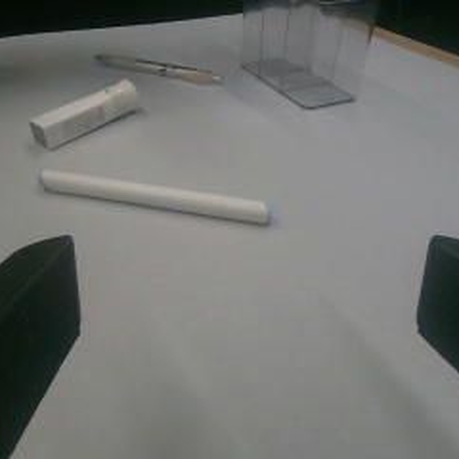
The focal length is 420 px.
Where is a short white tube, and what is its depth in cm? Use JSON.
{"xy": [83, 113], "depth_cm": 31.5}
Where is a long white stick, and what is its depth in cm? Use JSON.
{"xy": [153, 197], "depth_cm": 24.9}
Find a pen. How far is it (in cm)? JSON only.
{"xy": [157, 65], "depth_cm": 42.4}
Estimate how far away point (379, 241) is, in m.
0.234
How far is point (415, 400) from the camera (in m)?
0.162
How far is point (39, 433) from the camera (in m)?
0.151
